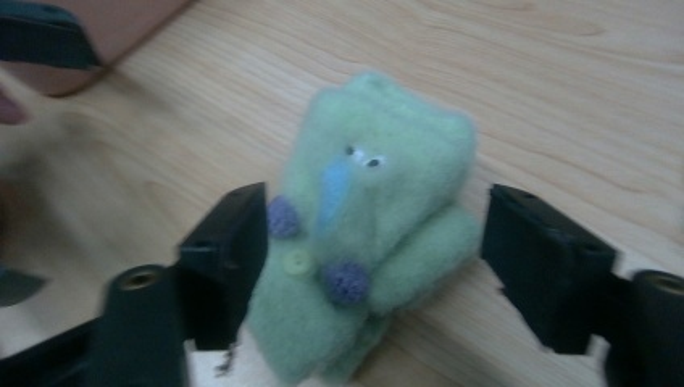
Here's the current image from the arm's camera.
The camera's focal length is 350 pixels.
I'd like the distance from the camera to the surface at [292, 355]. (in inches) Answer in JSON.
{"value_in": 4.6}
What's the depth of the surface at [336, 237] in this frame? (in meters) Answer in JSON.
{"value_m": 0.118}
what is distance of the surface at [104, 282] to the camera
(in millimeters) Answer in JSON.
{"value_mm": 167}
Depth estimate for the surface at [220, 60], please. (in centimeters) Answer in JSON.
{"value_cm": 22.5}
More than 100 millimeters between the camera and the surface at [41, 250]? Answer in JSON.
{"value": true}
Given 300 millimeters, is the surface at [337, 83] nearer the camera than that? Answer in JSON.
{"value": true}
